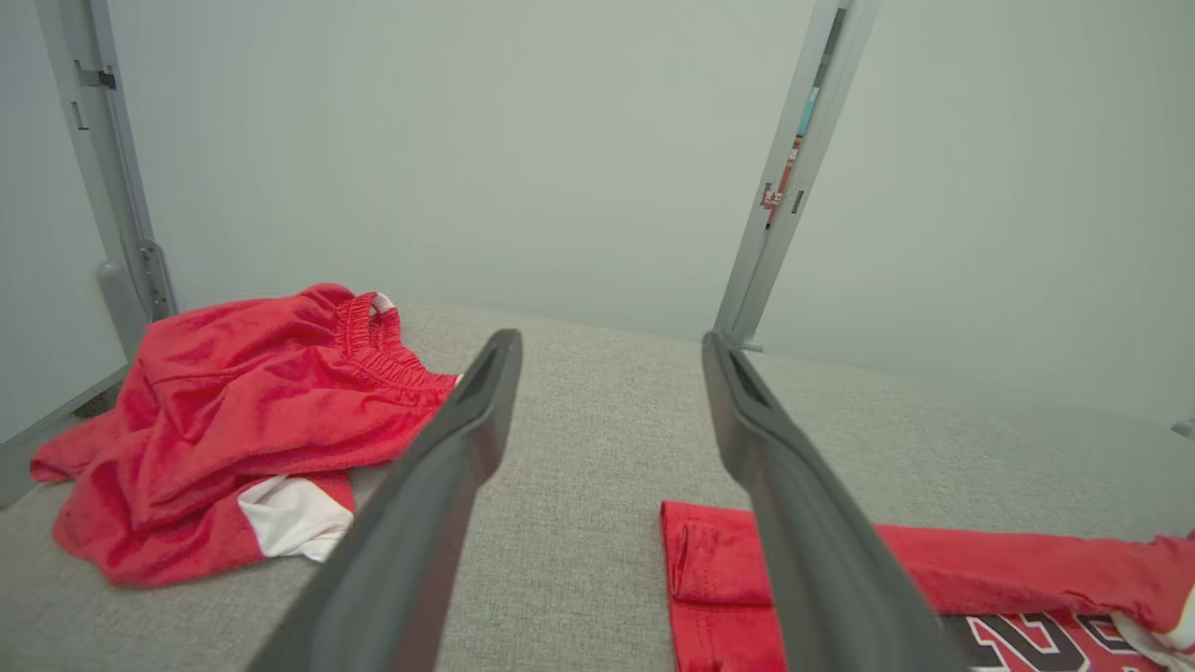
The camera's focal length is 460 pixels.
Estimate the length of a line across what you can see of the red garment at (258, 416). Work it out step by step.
Real size ≈ 23.9 cm
Edges: (112, 582), (369, 293)
Size in the image = √((369 - 112)² + (582 - 293)²) = 387 px
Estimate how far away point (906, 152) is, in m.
0.65
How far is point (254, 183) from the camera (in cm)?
69.4
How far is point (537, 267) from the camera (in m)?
0.74
